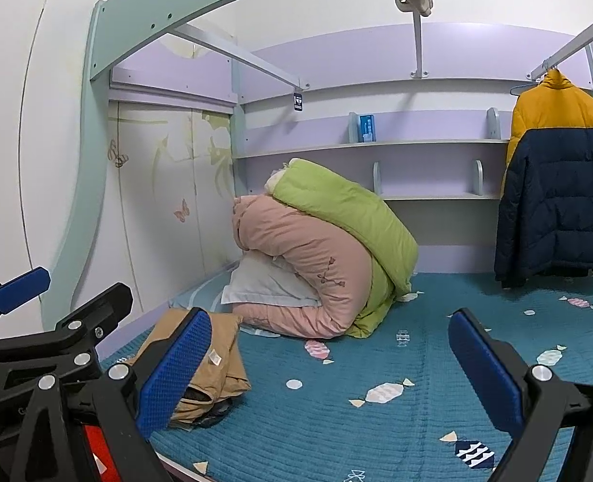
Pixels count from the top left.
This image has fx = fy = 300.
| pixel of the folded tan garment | (218, 357) |
